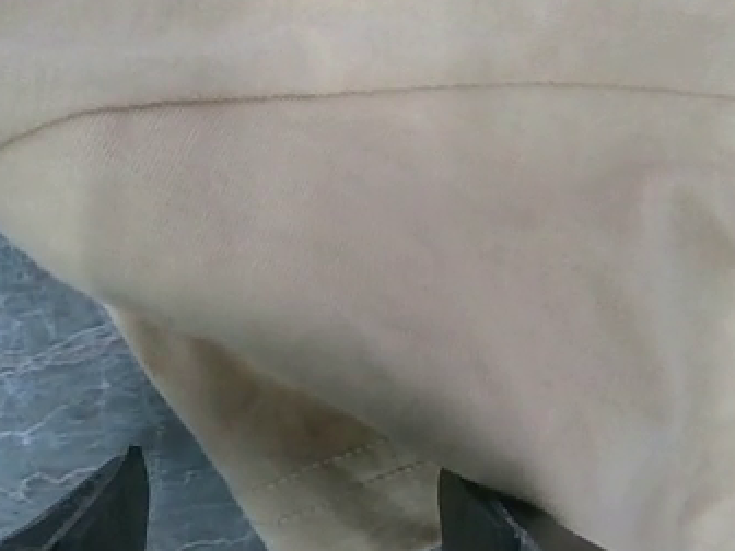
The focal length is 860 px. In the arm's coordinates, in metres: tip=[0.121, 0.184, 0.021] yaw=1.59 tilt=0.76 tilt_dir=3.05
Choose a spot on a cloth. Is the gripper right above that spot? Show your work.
Cloth: at (550, 165)
Going straight down, the gripper lands at: (288, 467)
Offset right in the image ≈ 0.049 m
Offset up in the image ≈ 0.055 m
Image right, in the arm's axes = (cos(yaw), sin(yaw)) = (cos(1.59), sin(1.59)) = (-0.019, 1.000)
Image up, in the arm's axes = (-sin(yaw), cos(yaw)) = (-1.000, -0.019)
Move = offset right * image right + offset up * image up = 0.049 * (-0.019, 1.000) + 0.055 * (-1.000, -0.019) = (-0.056, 0.048) m
New position = tip + move = (0.121, 0.184) + (-0.056, 0.048) = (0.065, 0.232) m
Length of the move = sqrt((-0.056)^2 + 0.048^2) = 0.074 m
Lined up (within 0.02 m)? 0.074 >= 0.02, so no
